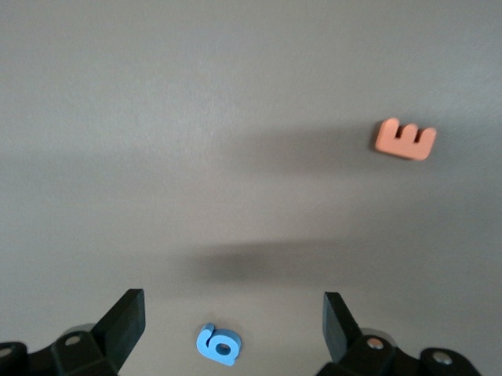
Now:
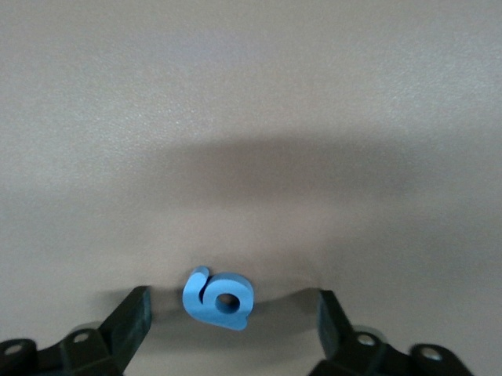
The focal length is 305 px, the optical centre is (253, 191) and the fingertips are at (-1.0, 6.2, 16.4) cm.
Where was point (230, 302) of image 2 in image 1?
[225, 348]
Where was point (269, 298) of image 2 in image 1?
[250, 351]
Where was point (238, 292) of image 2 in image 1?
[230, 343]
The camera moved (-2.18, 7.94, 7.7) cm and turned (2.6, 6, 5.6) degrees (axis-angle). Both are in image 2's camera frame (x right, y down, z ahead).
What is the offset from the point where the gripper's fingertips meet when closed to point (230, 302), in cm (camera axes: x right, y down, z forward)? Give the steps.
Match in image 1: (225, 348)
Lens distortion: small
Without the rotation = (225, 348) rotated by (-2.6, -6, -5.6) degrees = (208, 372)
Disparity in y = 372 - 302 = 70 px
Pixels from centre = 372 - 191 = 181 px
Depth = (focal length * move down - pixels from centre * move ahead) / disparity = (305 * 7.94 - 181 * 7.7) / 70 = (2421.7 - 1393.7) / 70 = 1028 / 70 = 14.7 cm
Right of the camera = (x - centre x) * depth / focal length = (230 - 253) * 14.7 / 305 = -1.1 cm
Down from the camera = (y - centre y) * depth / focal length = (302 - 191) * 14.7 / 305 = 5.3 cm
Offset = (right, down, depth) - fingertips = (-1.1, 5.3, 14.7) - (-1.0, 6.2, 16.4) = (-0.1, -0.9, -1.7) cm
Would the fingertips close on that exact spot? yes
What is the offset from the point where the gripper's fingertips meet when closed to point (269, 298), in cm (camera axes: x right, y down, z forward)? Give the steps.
Match in image 1: (250, 351)
Lens distortion: small
Without the rotation = (250, 351) rotated by (-2.6, -6, -5.6) degrees = (234, 371)
Disparity in y = 371 - 298 = 73 px
Pixels from centre = 371 - 191 = 180 px
Depth = (focal length * move down - pixels from centre * move ahead) / disparity = (305 * 7.94 - 180 * 7.7) / 73 = (2421.7 - 1386) / 73 = 1035.7 / 73 = 14.2 cm
Right of the camera = (x - centre x) * depth / focal length = (269 - 253) * 14.2 / 305 = 0.7 cm
Down from the camera = (y - centre y) * depth / focal length = (298 - 191) * 14.2 / 305 = 5.0 cm
Offset = (right, down, depth) - fingertips = (0.7, 5.0, 14.2) - (-1.0, 6.2, 16.4) = (1.7, -1.2, -2.2) cm
Would the fingertips close on that exact spot? maybe
